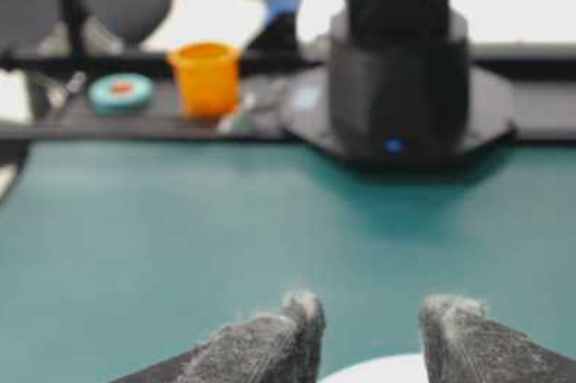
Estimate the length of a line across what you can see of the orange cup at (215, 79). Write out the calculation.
Real size ≈ 5.4 cm
Edge pixels: (177, 79), (238, 79)
Size in the image = 238 − 177 = 61 px
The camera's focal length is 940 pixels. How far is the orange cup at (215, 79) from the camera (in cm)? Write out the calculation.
Depth = focal length × real size ÷ size in the image = 940 × 5.4 ÷ 61 = 83.2 cm
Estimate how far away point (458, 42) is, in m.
0.73
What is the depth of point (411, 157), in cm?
75.0
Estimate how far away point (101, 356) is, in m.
0.59
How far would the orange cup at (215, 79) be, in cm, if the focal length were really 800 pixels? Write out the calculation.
Depth = focal length × real size ÷ size in the image = 800 × 5.4 ÷ 61 = 70.8 cm
